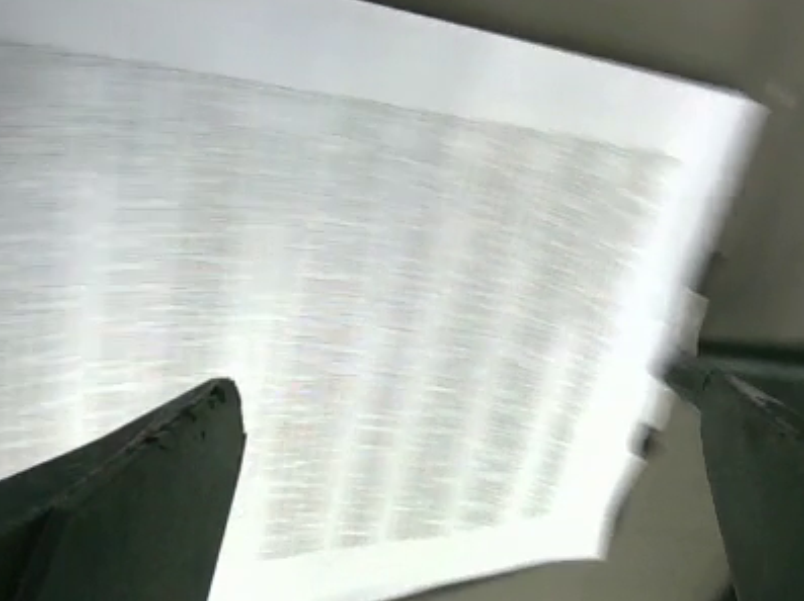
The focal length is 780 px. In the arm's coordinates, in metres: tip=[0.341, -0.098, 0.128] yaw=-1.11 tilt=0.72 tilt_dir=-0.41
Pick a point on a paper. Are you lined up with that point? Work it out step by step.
Paper: pixel (114, 173)
Going straight down, the gripper lands at: (265, 230)
Gap right in the picture ≈ -0.039 m
Gap up in the picture ≈ 0.025 m
Picture right, in the arm's axes = (cos(yaw), sin(yaw)) = (cos(-1.11), sin(-1.11)) = (0.445, -0.896)
Picture up, in the arm's axes = (-sin(yaw), cos(yaw)) = (0.896, 0.445)
Move = gap right × picture right + gap up × picture up = -0.039 × (0.445, -0.896) + 0.025 × (0.896, 0.445) = (0.005, 0.046) m
New position = tip + move = (0.341, -0.098) + (0.005, 0.046) = (0.346, -0.052) m
Length of the move = √(0.005² + 0.046²) = 0.046 m
Lined up (within 0.02 m)? 0.046 ≥ 0.02, so no
